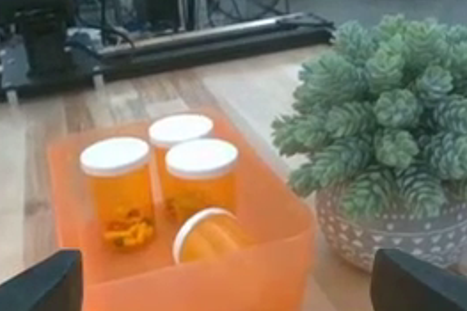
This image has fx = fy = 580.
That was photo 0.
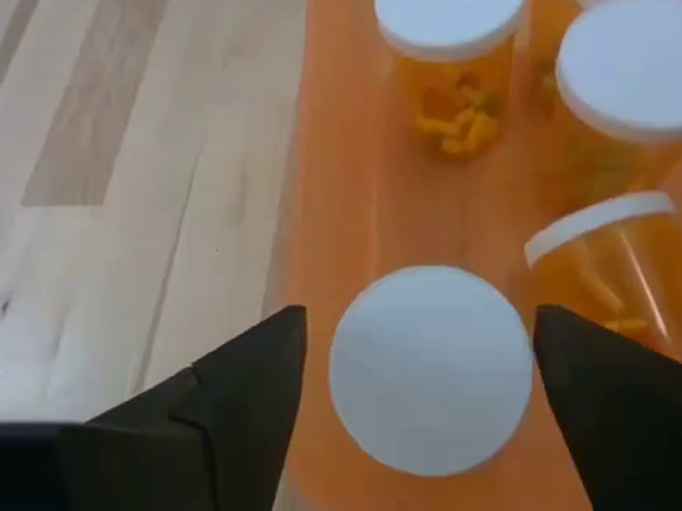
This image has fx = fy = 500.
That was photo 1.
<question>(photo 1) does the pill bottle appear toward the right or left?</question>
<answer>right</answer>
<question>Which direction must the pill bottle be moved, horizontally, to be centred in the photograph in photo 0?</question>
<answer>right</answer>
